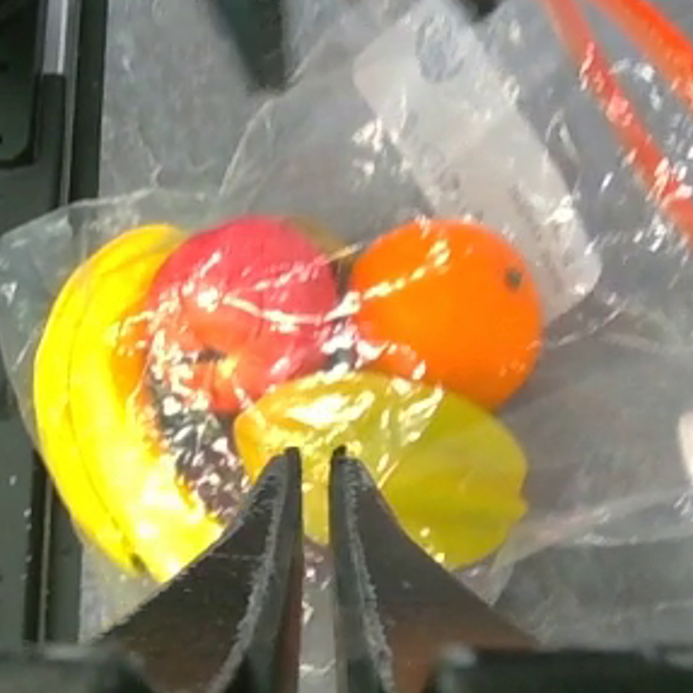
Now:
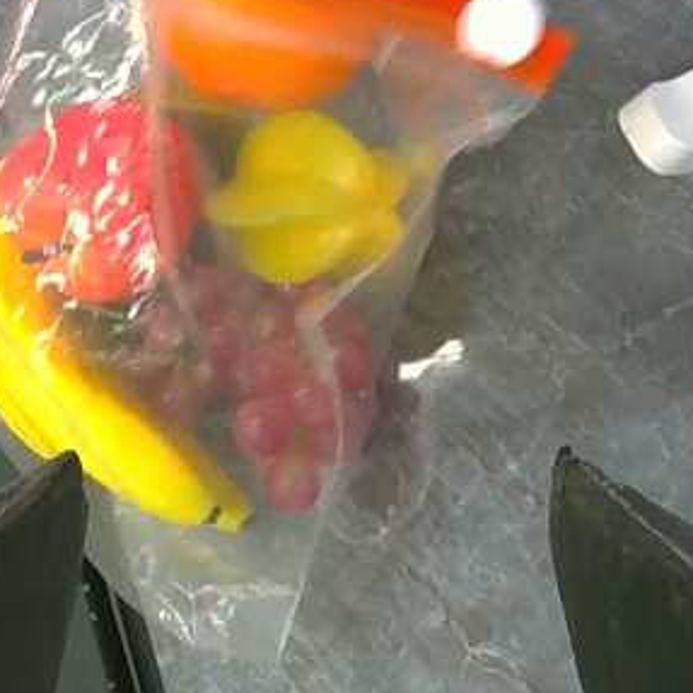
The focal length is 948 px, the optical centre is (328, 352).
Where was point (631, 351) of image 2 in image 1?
[616, 629]
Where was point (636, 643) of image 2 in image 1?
on the gripper
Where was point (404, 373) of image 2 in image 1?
hidden
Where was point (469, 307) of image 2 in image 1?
hidden
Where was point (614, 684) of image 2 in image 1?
on the gripper
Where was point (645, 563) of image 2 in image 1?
on the gripper
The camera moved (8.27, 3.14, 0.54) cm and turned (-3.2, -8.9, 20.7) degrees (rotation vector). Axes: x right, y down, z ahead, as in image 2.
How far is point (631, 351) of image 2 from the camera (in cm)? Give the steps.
Same point in image 1: (616, 629)
Lens distortion: small
With the camera's turn undone = (616, 629) rotated by (3.2, 8.9, -20.7) degrees = (855, 437)
Disparity in x = 855 - 631 = 224 px
Pixels from centre = 855 - 328 = 527 px
Depth = (focal length * move right - pixels from centre * move ahead) / disparity = (948 * 8.27 - 527 * 0.54) / 224 = (7839.96 - 284.58) / 224 = 7555.38 / 224 = 33.7 cm
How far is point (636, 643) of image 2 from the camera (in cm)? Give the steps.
Same point in image 1: it moves with the camera, so can't triangulate
Depth: about 10.8 cm
